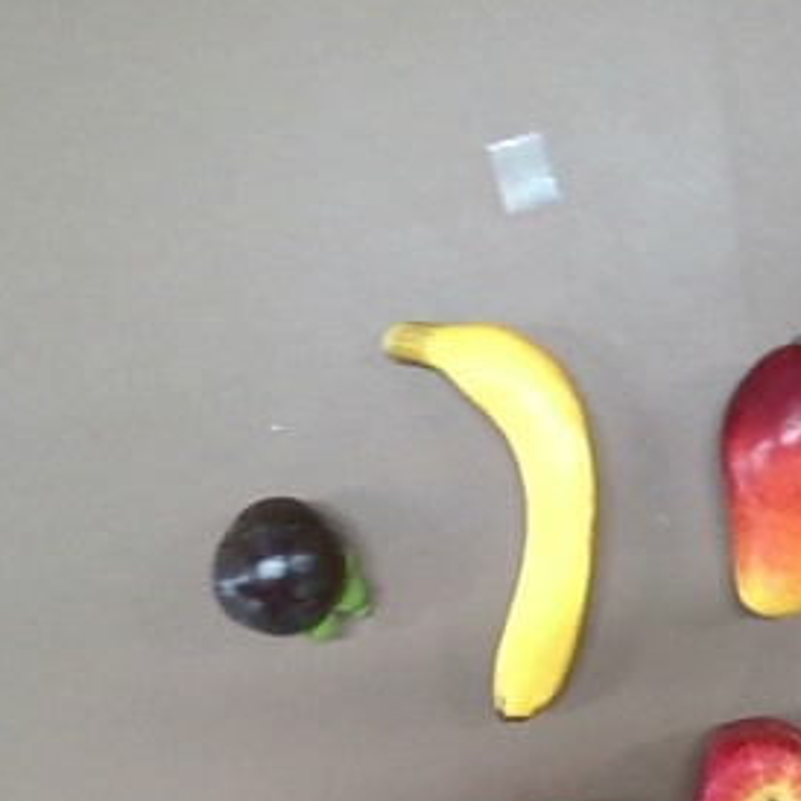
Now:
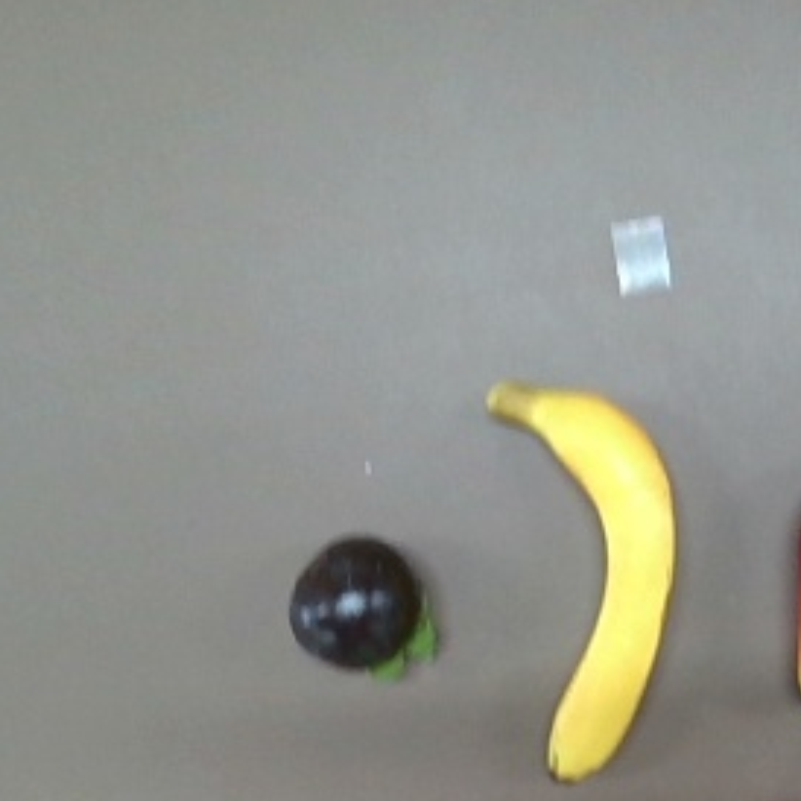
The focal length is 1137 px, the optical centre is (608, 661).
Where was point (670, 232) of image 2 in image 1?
[551, 146]
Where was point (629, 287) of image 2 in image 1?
[516, 208]
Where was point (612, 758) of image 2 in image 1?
[559, 691]
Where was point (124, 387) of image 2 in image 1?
[15, 373]
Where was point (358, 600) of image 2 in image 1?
[278, 564]
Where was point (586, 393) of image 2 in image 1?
[483, 323]
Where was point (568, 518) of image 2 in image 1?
[483, 454]
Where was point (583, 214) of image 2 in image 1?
[459, 139]
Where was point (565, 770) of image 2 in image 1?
[513, 709]
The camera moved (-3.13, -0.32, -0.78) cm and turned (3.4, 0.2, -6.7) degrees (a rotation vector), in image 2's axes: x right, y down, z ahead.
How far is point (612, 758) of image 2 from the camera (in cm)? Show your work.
Same point in image 1: (559, 691)
Lens distortion: small
Corrected for the turn = (559, 691) rotated by (-3.4, -0.2, 6.7) degrees = (548, 752)
Parallax in x = 548 − 612 = -64 px
Pixels from centre = 548 − 608 = -60 px
Depth = (focal length × move right − pixels from centre × move ahead) / parallax = (1137 × (-3.13) − (-60) × (-0.78)) / (-64) = (-3558.81 − 46.8) / (-64) = -3605.61 / (-64) = 56.3 cm
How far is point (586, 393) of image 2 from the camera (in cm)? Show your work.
Same point in image 1: (483, 323)
Lens distortion: small
Corrected for the turn = (483, 323) rotated by (-3.4, -0.2, 6.7) degrees = (517, 383)
Parallax in x = 517 − 586 = -69 px
Pixels from centre = 517 − 608 = -91 px
Depth = (focal length × move right − pixels from centre × move ahead) / parallax = (1137 × (-3.13) − (-91) × (-0.78)) / (-69) = (-3558.81 − 70.98) / (-69) = -3629.79 / (-69) = 52.6 cm
